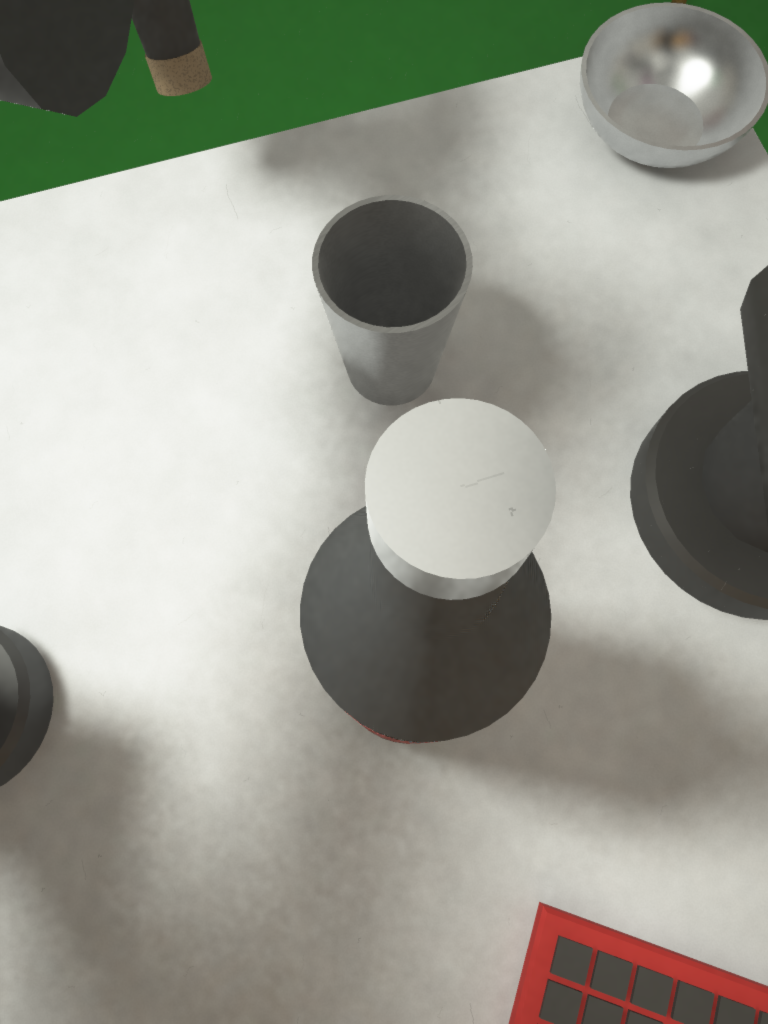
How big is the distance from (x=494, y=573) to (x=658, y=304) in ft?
1.355

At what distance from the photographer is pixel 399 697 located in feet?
0.653

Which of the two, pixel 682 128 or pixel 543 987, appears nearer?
pixel 543 987

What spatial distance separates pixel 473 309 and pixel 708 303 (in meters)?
0.147

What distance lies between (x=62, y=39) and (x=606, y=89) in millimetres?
436

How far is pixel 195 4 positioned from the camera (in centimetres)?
155.3

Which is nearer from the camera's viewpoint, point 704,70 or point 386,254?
point 386,254

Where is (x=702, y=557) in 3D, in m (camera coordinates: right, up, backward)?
(0.163, -0.023, -0.388)

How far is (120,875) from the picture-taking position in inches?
14.85

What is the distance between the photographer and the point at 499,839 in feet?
1.251

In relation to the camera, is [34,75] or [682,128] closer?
[34,75]

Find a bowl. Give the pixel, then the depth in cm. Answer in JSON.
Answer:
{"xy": [672, 84], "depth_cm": 51.6}

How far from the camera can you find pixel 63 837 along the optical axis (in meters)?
0.383

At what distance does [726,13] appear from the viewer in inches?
60.60

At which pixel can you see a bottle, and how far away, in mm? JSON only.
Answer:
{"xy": [447, 548], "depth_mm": 116}

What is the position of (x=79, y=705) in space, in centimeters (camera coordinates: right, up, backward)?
(-16.2, -10.3, -40.2)

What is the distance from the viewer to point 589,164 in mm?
503

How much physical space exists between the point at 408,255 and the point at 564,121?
0.200m

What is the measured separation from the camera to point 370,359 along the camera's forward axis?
1.269 feet
